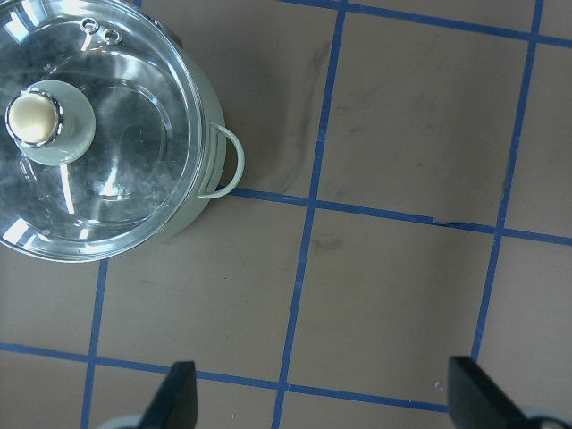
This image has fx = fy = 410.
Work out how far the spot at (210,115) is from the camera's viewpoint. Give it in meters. 0.404 meters.
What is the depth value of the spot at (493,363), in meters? Estimated at 0.532 meters.
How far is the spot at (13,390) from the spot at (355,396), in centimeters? Approximately 44.2 centimeters.
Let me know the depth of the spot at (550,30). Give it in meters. I'd estimate 0.499 meters.
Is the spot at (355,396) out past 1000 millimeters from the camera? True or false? false
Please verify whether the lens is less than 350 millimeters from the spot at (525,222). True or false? false
